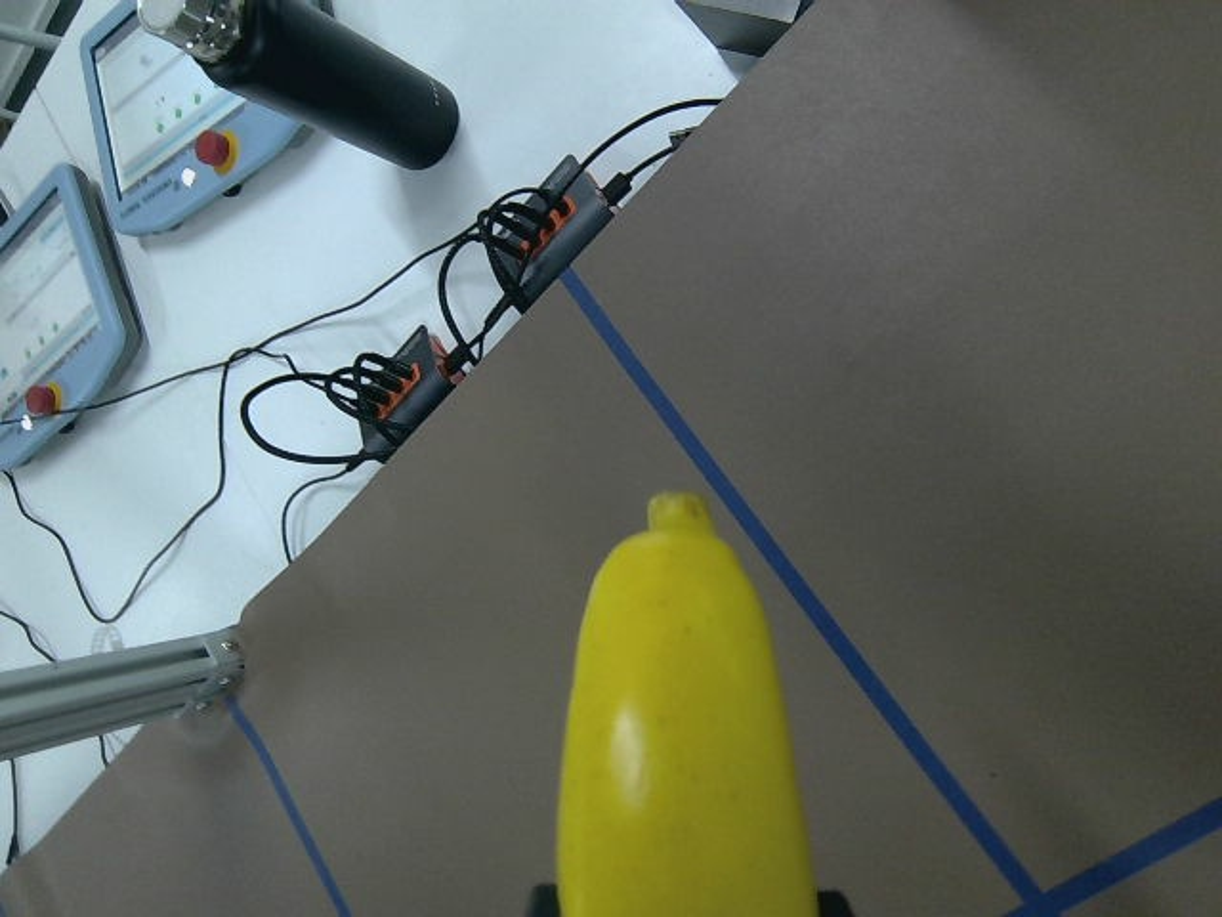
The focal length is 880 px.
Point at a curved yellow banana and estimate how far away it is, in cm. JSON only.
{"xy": [680, 807], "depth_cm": 12.3}
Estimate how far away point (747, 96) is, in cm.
46.9
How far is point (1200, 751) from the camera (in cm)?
36.7
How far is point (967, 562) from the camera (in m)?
0.414
